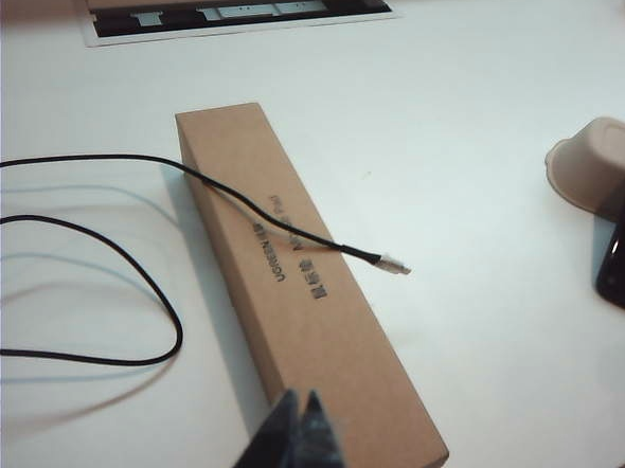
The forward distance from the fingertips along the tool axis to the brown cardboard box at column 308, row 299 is 15.9 centimetres.
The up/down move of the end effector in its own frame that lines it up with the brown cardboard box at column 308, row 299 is 10.1 centimetres down.
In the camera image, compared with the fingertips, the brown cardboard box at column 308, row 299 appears higher.
